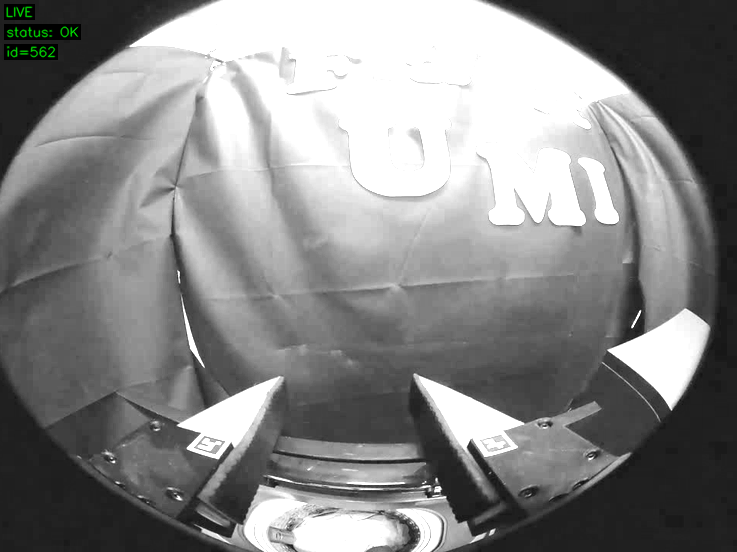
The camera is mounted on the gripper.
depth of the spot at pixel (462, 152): 630 mm
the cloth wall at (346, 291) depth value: 645 mm
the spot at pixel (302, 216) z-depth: 615 mm
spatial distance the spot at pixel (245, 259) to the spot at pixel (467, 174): 667 mm
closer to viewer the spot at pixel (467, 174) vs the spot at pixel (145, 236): the spot at pixel (145, 236)
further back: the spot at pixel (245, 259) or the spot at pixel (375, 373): the spot at pixel (375, 373)
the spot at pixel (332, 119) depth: 611 mm
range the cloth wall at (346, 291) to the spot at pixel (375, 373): 287 mm
